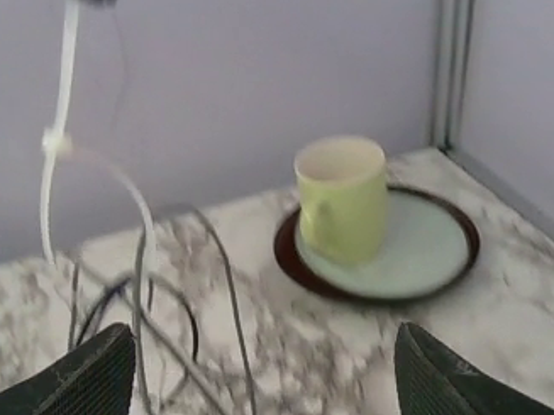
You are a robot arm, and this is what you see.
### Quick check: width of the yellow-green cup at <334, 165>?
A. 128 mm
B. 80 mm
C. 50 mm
B

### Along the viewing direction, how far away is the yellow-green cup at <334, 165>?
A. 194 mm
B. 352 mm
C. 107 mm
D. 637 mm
D

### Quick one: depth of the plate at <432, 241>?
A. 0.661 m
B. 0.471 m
A

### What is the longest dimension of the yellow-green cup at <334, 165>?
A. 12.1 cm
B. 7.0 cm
A

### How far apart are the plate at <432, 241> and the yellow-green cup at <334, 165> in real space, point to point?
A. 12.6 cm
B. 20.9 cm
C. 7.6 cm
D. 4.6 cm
A

